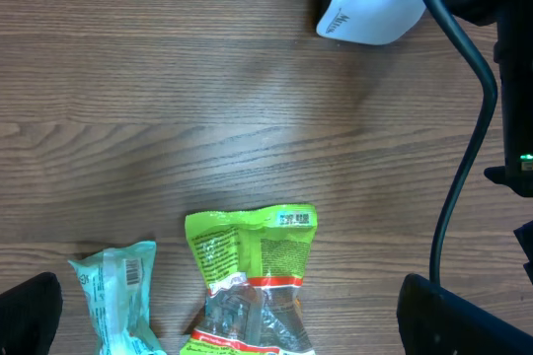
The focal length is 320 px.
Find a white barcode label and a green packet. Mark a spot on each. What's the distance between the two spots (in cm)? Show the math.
White barcode label: pixel (290, 218), depth ≈ 34.3 cm
Green packet: pixel (251, 245), depth ≈ 32.0 cm
Difference across the image ≈ 5.0 cm
Depth difference = 34.3 - 32.0 = 2.3 cm
Distance = √(difference across the image² + depth difference²) = √(5.0² + 2.3²) = 5.5 cm
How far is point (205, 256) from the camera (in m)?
0.32
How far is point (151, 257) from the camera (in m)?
0.33
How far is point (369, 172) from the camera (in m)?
0.36
